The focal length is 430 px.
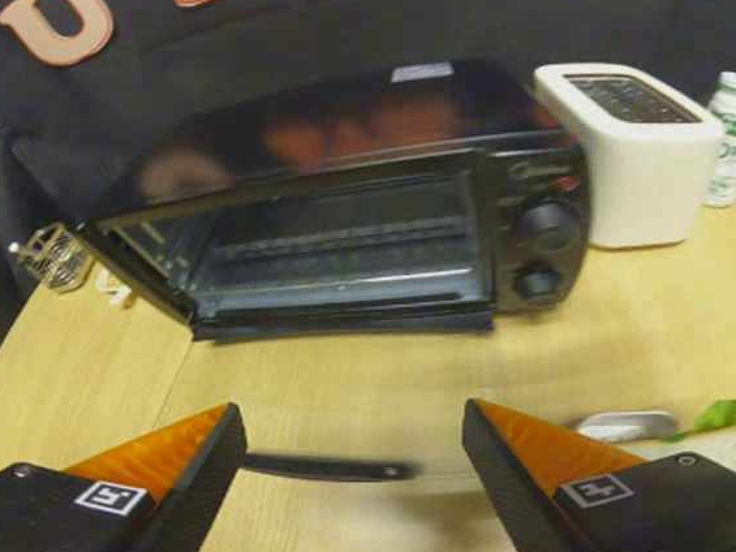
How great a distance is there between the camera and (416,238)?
409mm

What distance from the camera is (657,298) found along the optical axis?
0.32 meters

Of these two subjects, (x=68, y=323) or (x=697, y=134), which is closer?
(x=697, y=134)

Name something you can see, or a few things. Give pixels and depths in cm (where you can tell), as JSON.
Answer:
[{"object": "black toaster oven", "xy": [354, 223], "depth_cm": 44.1}, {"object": "small white bottle", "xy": [731, 138]}, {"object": "dark bar", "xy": [327, 468], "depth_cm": 27.2}, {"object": "wooden table", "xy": [718, 315]}, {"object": "white toaster", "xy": [640, 151], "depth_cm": 26.5}, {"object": "white plate", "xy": [627, 422], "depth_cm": 24.2}]

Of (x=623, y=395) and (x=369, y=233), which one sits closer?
(x=623, y=395)

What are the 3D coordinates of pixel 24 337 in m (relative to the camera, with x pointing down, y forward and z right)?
(0.136, 0.586, -0.624)

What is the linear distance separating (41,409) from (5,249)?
2.432 feet

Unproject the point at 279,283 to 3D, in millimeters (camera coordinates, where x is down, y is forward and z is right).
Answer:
(8, 413, -87)

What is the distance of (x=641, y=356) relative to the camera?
293 mm

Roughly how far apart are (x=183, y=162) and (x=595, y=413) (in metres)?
0.40

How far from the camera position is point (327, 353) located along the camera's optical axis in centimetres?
39.2

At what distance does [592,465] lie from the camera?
9.7cm

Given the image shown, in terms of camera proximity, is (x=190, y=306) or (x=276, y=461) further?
(x=190, y=306)

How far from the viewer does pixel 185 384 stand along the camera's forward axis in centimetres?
41.1

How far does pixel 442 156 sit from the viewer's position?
0.22m

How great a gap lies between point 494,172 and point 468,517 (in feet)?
0.86

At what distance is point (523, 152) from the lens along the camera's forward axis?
0.20 meters

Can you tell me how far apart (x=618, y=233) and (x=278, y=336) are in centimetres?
34.8
